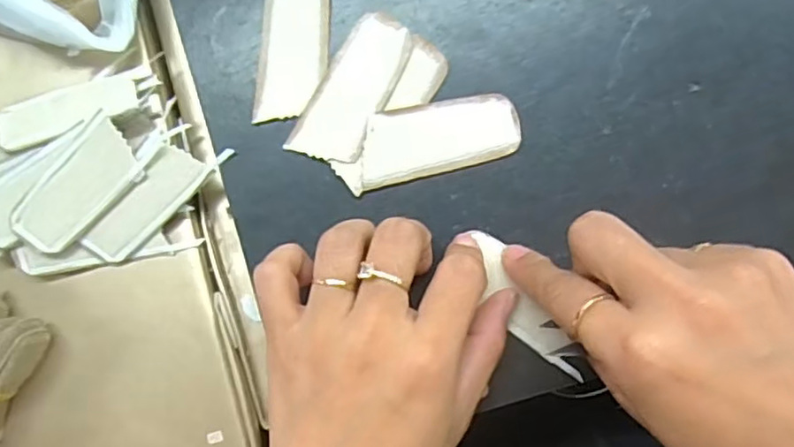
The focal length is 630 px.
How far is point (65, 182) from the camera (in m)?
0.288
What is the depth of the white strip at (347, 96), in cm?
28.4
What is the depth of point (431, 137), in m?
0.278
